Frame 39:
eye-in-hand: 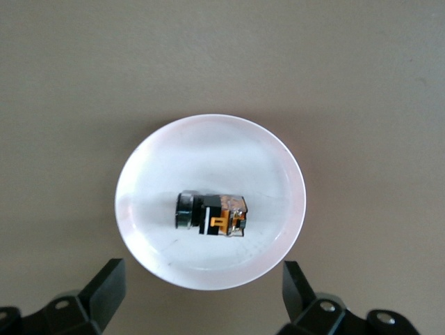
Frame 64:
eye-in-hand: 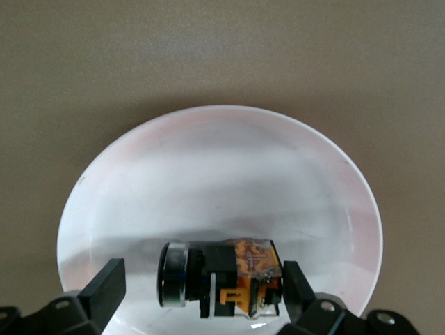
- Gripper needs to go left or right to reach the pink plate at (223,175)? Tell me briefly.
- right
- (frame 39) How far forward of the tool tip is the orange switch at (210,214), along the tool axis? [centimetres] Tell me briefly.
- Roughly 8.1 cm ahead of the tips.
